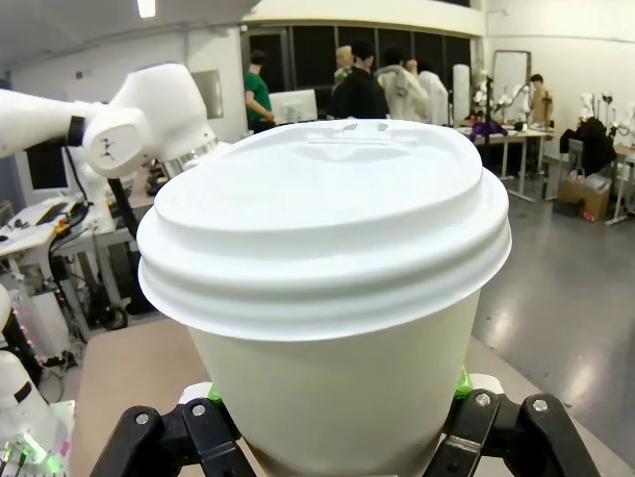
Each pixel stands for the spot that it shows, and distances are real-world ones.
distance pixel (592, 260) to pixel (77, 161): 4.0 m.
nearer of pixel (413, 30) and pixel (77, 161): Pixel (77, 161).
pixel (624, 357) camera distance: 1.7 m.
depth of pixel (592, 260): 2.8 m.
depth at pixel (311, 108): 5.1 m.
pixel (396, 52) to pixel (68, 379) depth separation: 1.4 m.
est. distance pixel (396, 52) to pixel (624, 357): 3.2 m.
